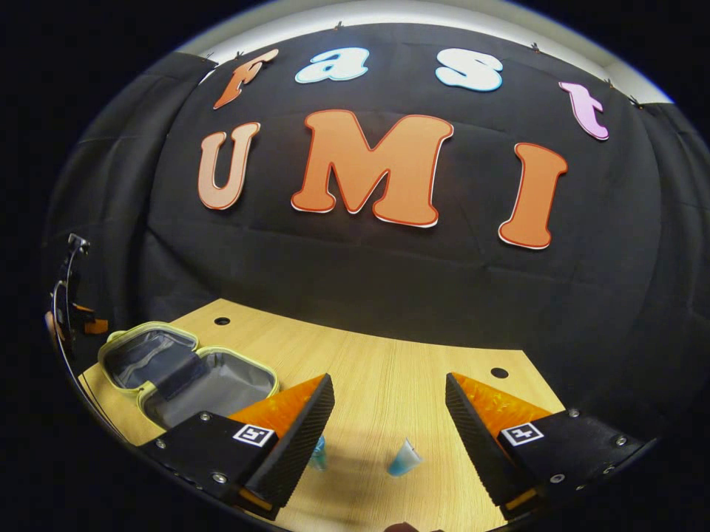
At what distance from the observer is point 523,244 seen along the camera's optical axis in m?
0.44

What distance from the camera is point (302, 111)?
0.49m

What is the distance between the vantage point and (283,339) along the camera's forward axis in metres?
0.60

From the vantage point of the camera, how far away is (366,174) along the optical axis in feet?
1.61

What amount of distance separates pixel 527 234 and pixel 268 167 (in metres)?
0.67

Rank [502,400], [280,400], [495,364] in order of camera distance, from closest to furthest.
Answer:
[502,400]
[280,400]
[495,364]

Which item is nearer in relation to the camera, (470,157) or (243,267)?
(470,157)

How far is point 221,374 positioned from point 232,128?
756 millimetres

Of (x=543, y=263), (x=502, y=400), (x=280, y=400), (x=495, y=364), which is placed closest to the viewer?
(x=502, y=400)

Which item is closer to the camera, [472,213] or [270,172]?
[472,213]

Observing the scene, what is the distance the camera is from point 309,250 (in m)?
0.59

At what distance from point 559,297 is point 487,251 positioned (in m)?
0.27

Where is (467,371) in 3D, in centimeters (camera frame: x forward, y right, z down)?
(49.6, 27.6, 30.6)

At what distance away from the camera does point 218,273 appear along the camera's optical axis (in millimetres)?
703

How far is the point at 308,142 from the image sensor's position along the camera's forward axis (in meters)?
0.50

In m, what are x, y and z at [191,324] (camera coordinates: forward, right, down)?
(0.589, -0.523, 0.195)

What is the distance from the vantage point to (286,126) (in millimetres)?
504

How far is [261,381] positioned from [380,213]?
0.47m

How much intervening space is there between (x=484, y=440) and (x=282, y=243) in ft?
2.00

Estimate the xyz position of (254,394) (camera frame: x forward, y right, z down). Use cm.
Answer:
(37.1, -20.9, 28.1)

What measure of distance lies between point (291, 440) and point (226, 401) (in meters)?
0.41

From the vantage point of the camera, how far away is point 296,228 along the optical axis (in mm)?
577

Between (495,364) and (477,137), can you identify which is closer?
(477,137)
